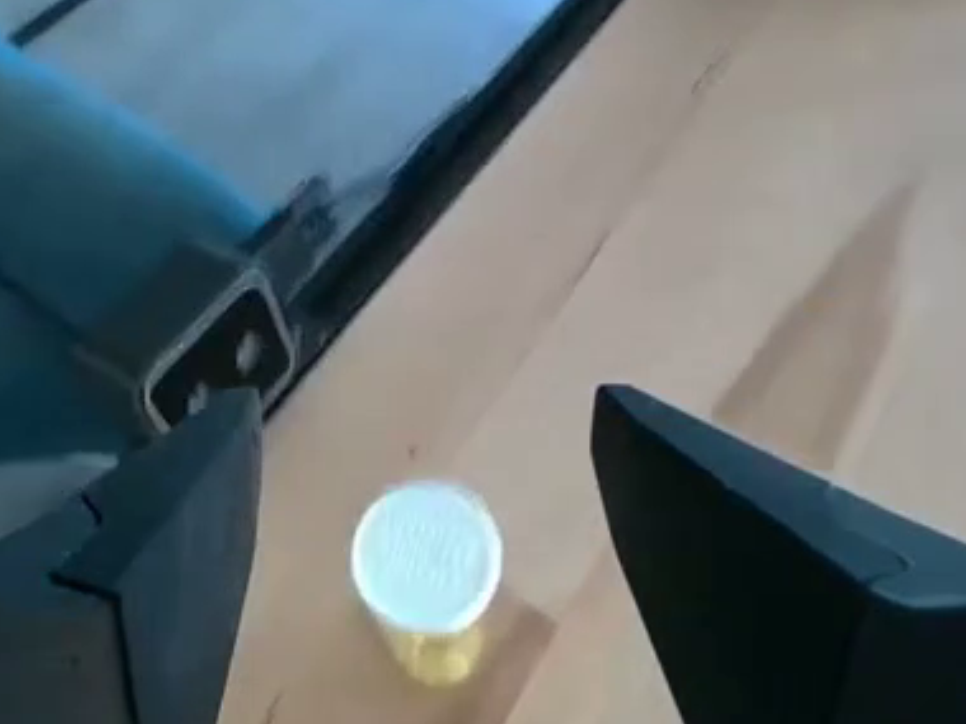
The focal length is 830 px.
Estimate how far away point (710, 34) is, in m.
0.315
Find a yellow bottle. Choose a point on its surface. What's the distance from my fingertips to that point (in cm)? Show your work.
Where the fingertips would meet: pixel (442, 417), depth ≈ 10.9 cm
Yellow bottle: pixel (425, 577), depth ≈ 14.4 cm
Ahead = object depth − fingertip depth = 14.4 − 10.9 = 3.5 cm
Right of the fingertips ≈ 0.1 cm
Down from the fingertips ≈ 3.4 cm
Total distance = √(ahead² + right² + down²) = √(3.5² + 0.1² + 3.4²) = 4.9 cm
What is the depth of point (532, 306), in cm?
24.8
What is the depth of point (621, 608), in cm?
19.3
